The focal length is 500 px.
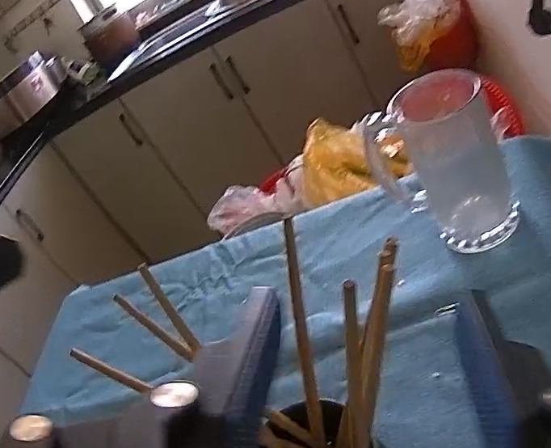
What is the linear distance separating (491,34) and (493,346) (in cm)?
103.6

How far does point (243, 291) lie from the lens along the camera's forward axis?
55.4cm

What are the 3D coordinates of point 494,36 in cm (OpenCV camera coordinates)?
(45.0, -38.9, 90.6)

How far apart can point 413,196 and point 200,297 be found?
27.4cm

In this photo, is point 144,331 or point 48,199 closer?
point 144,331

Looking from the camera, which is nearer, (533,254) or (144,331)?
(533,254)

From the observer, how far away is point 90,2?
190.4cm

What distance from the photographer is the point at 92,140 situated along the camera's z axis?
1.629 meters

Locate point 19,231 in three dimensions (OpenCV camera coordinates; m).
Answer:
(-0.805, 0.042, 1.407)

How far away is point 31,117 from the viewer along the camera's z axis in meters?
1.584

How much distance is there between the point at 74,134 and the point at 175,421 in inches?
67.73

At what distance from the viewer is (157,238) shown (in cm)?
190.2

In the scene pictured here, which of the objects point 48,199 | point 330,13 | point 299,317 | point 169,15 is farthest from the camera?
point 169,15

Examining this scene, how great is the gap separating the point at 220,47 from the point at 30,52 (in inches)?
45.12

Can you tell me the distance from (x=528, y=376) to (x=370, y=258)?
0.416m

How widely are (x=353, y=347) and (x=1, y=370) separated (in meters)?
1.296

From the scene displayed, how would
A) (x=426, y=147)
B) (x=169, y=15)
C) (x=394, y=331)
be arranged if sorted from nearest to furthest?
1. (x=426, y=147)
2. (x=394, y=331)
3. (x=169, y=15)

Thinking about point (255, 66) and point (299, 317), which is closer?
point (299, 317)

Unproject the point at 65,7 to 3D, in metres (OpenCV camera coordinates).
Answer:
(-0.935, -0.875, 1.839)

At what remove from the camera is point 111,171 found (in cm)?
170.4

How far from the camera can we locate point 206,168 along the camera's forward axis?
1670 millimetres

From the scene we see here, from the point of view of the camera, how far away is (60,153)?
65.92 inches

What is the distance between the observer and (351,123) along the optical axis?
59.80 inches
